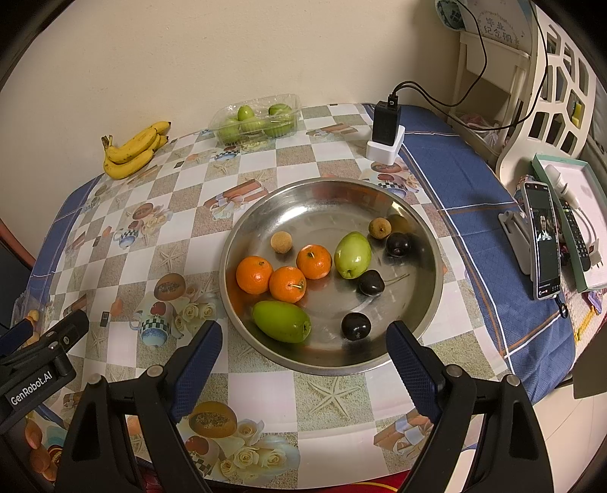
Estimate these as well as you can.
the green fruit at (x=281, y=321) maximum length - 2 in
closest to lens, the steel bowl or the green fruit at (x=281, y=321) - the green fruit
estimated depth of the dark fruit at (x=355, y=324) - 8 in
